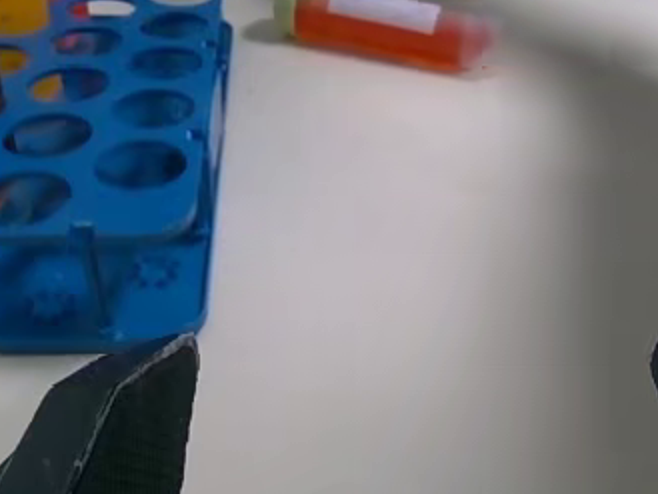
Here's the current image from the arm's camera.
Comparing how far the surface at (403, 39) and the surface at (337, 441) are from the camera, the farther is the surface at (403, 39).
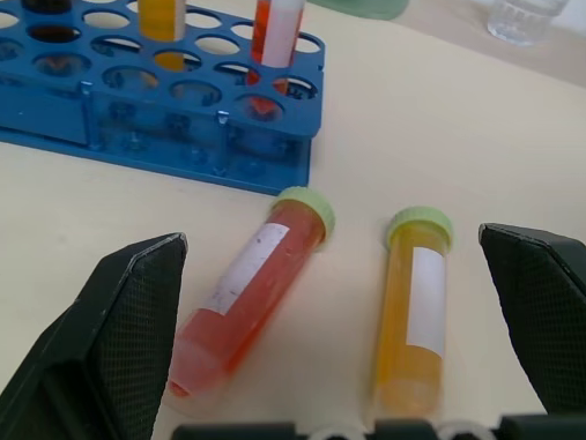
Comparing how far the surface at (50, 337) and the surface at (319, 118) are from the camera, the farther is the surface at (319, 118).
